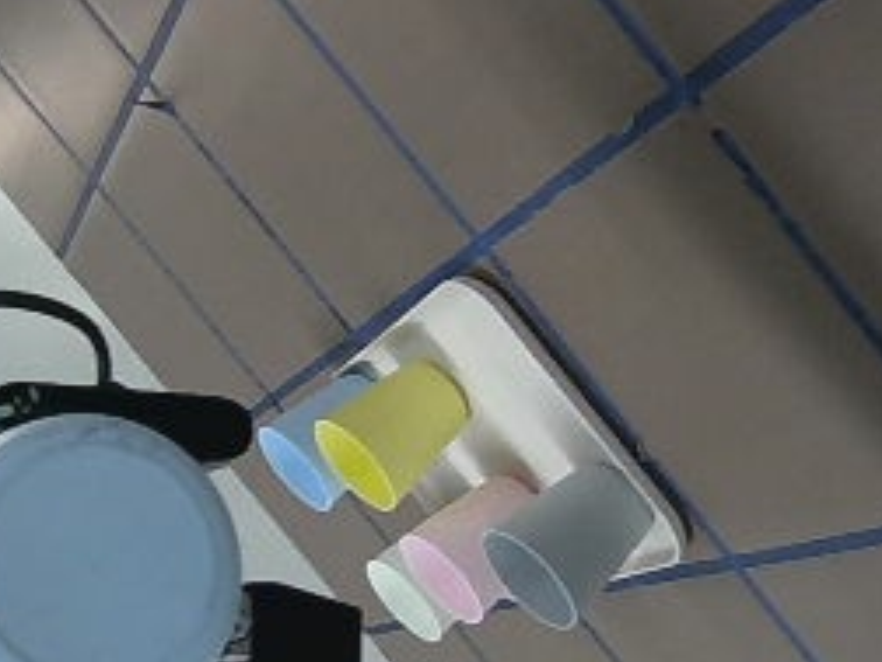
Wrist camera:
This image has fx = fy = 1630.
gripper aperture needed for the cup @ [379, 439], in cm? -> 6.4 centimetres or so.
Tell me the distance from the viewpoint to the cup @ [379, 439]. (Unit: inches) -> Somewhere near 41.3 inches.
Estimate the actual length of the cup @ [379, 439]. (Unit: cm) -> About 10.0 centimetres, I think.
